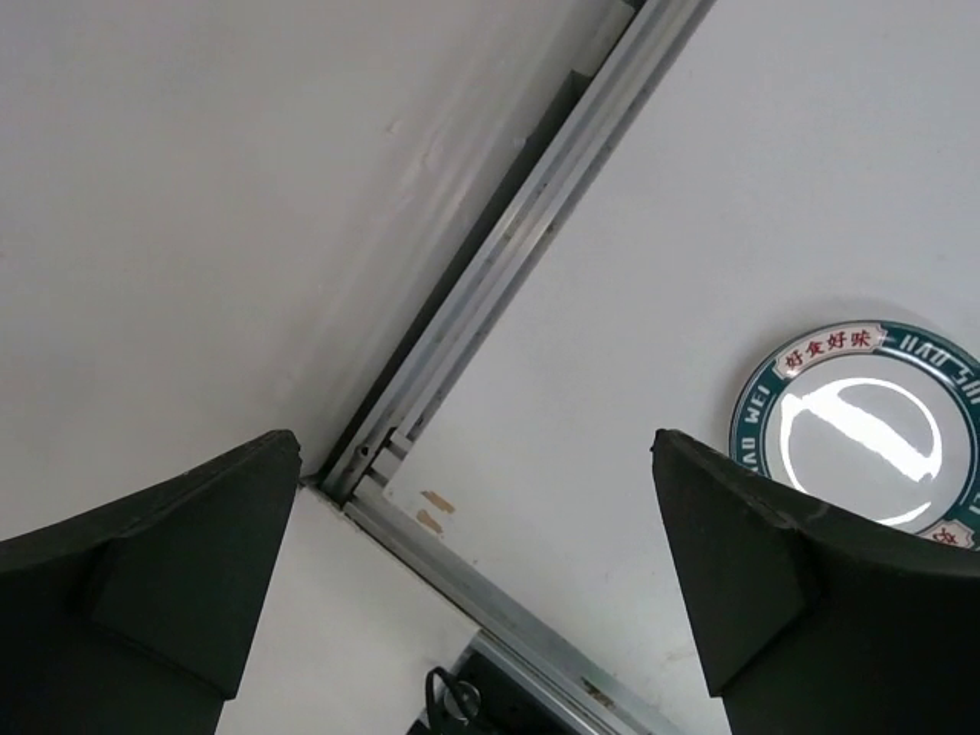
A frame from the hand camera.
How far left or right should I steer the arm to line up with the plate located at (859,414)? (Unit: cm) Round it. Answer in a sentence.
The lateral shift required before the jaws line up with the plate is 27 cm right.
What's the depth to the plate? (Unit: cm) Round it. Answer in a sentence.
Seen from the camera, the plate lies at a depth of 43 cm.
